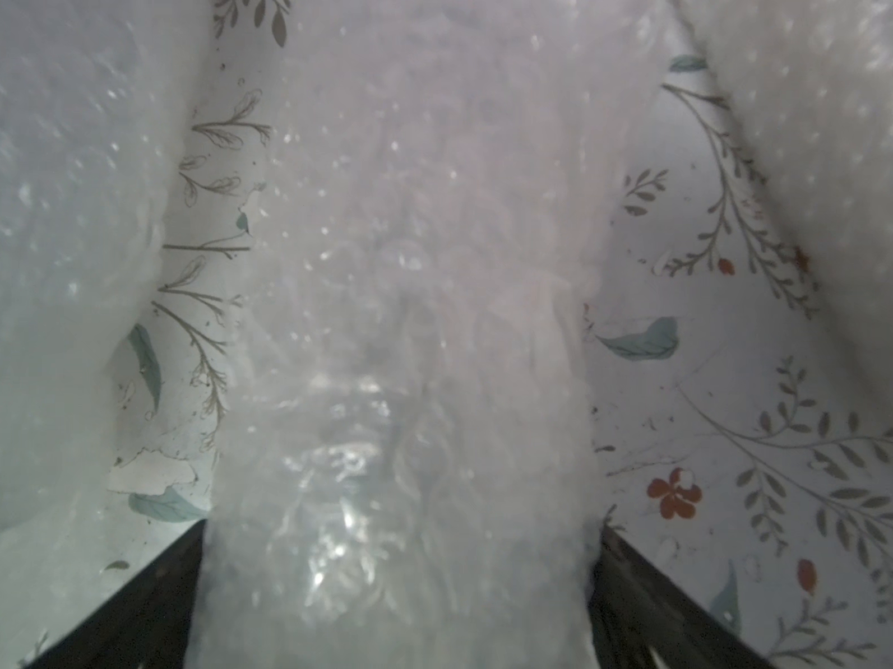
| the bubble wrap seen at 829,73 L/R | right |
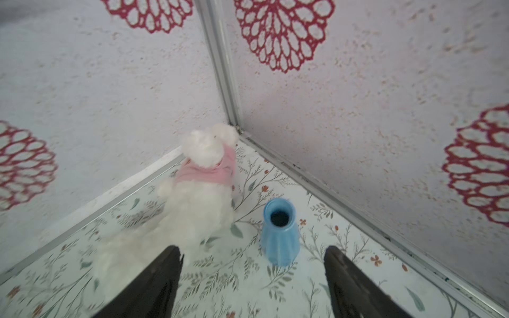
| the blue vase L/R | right |
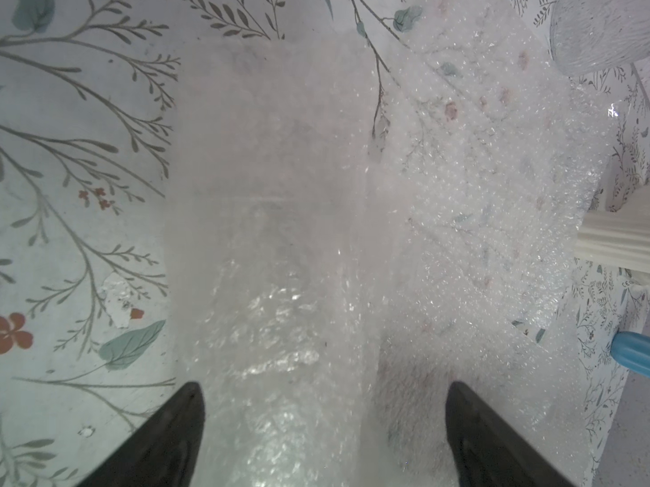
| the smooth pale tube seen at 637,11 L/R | right |
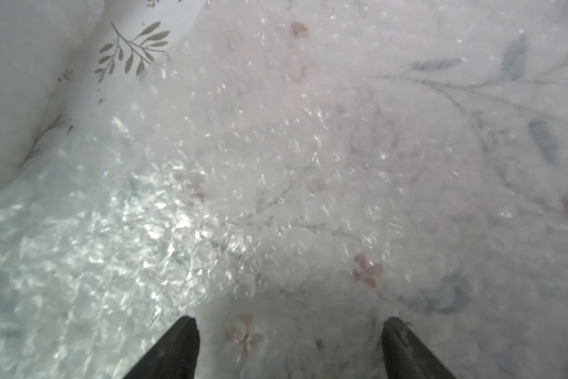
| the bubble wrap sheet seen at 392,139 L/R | right |
